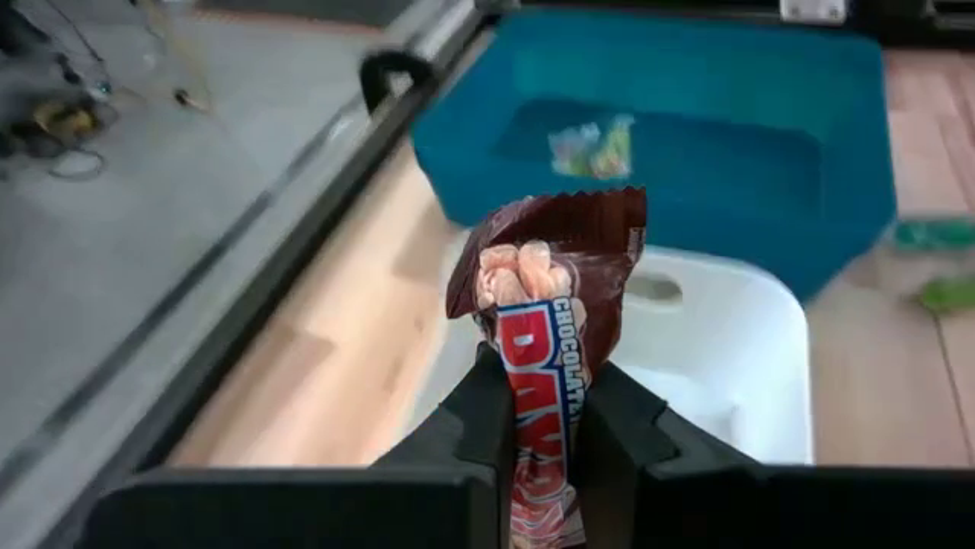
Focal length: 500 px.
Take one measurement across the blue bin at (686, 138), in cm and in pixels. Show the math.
Actual size ≈ 25.3 cm
Opposite edges: (416, 120), (892, 175)
Apparent size = sqrt((892 - 416)^2 + (175 - 120)^2) = 479 px
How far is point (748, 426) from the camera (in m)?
0.203
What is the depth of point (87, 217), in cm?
182.8
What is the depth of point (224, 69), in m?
2.469
